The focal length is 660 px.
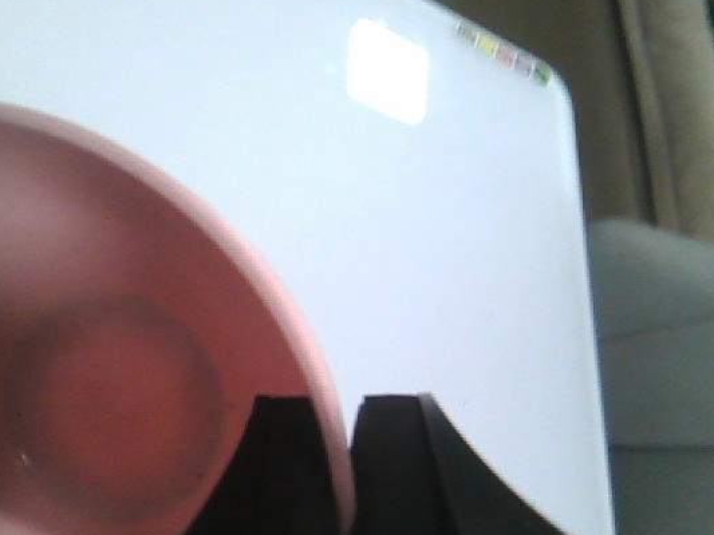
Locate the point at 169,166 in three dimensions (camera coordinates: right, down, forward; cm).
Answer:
(-13.2, -7.1, 46.0)

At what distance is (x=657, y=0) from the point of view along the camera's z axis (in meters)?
1.199

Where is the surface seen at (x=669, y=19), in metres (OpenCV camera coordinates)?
(0.541, -0.432, 1.178)

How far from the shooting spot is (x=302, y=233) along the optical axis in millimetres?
509

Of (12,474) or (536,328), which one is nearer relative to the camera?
(12,474)

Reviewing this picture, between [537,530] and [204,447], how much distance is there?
10.2 centimetres

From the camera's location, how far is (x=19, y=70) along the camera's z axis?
41.9 cm

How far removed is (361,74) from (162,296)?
18.97 inches

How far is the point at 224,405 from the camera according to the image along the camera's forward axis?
0.520ft

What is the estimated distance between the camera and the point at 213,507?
0.082 m

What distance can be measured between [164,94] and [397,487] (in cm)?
44.2

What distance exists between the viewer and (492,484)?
84 mm

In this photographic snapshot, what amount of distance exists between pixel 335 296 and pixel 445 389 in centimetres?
12.2

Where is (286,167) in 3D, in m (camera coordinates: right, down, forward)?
(-0.056, -0.079, 0.518)

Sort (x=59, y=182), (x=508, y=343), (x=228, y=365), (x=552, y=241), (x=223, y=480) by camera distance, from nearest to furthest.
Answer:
(x=223, y=480), (x=59, y=182), (x=228, y=365), (x=508, y=343), (x=552, y=241)

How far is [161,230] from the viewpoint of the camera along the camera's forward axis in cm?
14.6

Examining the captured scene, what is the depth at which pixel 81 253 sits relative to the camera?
0.484 ft

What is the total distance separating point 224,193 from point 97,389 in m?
0.333

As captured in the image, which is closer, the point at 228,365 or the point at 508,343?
the point at 228,365

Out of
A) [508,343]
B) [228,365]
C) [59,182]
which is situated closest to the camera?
[59,182]

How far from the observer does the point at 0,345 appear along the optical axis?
6.11 inches

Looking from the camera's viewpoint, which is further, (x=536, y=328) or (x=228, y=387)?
(x=536, y=328)

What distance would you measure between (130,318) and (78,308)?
13 millimetres
